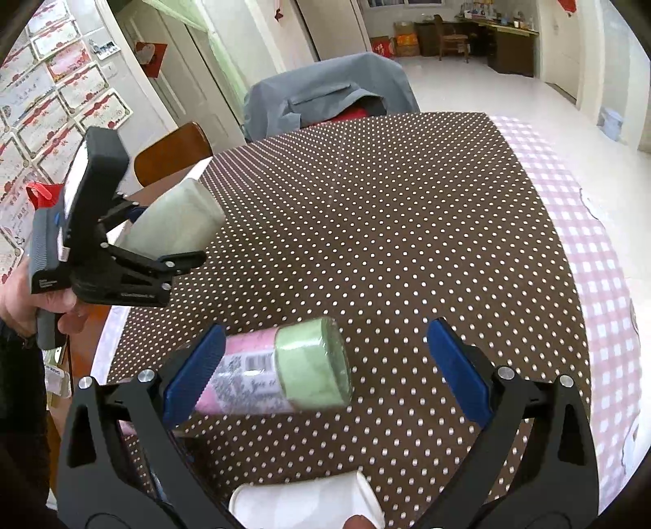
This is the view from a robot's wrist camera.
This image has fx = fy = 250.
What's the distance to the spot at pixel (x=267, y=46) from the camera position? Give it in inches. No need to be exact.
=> Around 58 in.
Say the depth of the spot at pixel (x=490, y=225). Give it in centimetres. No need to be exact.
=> Around 22 cm.
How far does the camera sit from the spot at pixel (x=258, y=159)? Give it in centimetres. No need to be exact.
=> Around 45 cm.
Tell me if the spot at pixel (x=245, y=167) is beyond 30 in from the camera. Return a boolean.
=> False
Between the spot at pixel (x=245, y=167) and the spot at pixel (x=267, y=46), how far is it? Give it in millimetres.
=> Around 1811 mm.
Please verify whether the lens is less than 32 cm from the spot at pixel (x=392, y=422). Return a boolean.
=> True
